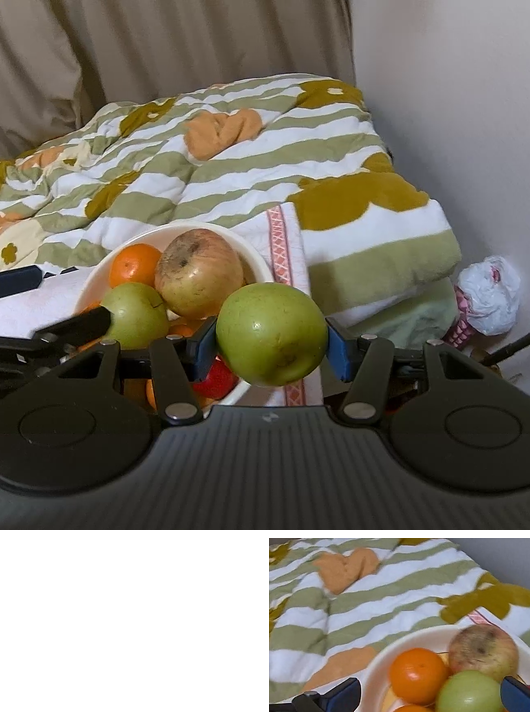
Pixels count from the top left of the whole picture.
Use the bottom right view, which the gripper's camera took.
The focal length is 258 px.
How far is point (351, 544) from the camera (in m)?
0.923
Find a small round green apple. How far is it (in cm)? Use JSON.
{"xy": [469, 704], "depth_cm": 18.0}
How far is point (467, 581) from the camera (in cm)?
70.7
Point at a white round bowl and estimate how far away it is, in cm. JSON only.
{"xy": [375, 678], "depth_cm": 24.8}
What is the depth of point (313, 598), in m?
0.629
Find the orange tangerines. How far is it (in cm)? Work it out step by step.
Pixel: (417, 675)
Endpoints: (402, 700), (430, 650)
Apparent size = sqrt((430 - 402)^2 + (700 - 650)^2) = 57 px
Actual size ≈ 5.4 cm
Depth = focal length * actual size / apparent size = 258 * 5.4 / 57 = 24.4 cm
